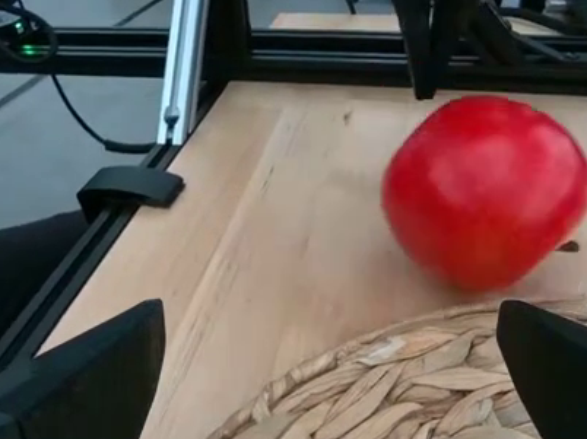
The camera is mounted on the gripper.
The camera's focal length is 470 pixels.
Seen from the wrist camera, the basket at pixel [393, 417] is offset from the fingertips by 0.9 inches right.
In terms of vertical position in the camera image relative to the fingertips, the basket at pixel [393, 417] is further down.
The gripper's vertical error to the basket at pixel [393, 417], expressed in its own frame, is 2.4 inches down.
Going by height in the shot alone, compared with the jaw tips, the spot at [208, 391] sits lower.
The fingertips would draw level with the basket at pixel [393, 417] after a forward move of 1.3 inches.
